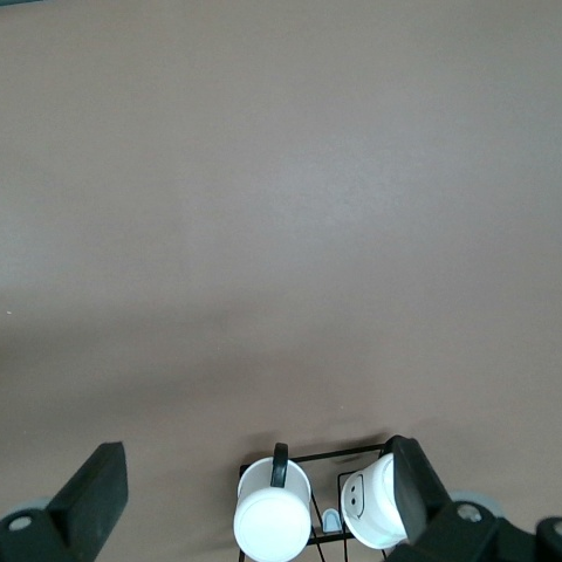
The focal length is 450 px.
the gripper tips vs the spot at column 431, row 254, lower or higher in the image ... lower
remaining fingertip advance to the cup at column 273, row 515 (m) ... 0.30
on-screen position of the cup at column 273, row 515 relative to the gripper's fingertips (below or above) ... below
